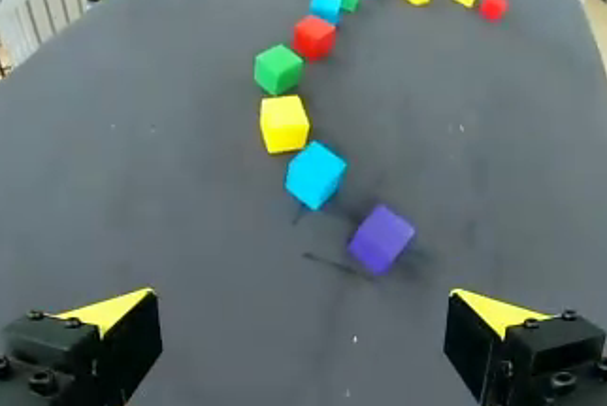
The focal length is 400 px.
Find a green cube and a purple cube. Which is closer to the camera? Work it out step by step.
Green cube: at (278, 67), depth ~ 33.7 cm
Purple cube: at (383, 236), depth ~ 24.9 cm
Compare the depths: 24.9 < 33.7
Closer: purple cube
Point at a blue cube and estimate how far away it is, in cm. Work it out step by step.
Position in the image: (315, 170)
Endpoints: (294, 196), (335, 154)
Span in the image = sqrt((335 - 294)**2 + (196 - 154)**2) = 59 px
Actual span ~ 4.2 cm
Depth = focal length * actual span / span in the image = 400 * 4.2 / 59 = 28.5 cm
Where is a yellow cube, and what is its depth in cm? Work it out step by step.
Position in the image: (281, 114)
Endpoints: (281, 97), (288, 149)
Span in the image = sqrt((288 - 281)**2 + (149 - 97)**2) = 52 px
Actual span ~ 4.1 cm
Depth = focal length * actual span / span in the image = 400 * 4.1 / 52 = 31.5 cm
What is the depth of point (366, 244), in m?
0.252
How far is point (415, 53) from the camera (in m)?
0.423
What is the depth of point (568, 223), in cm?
30.6
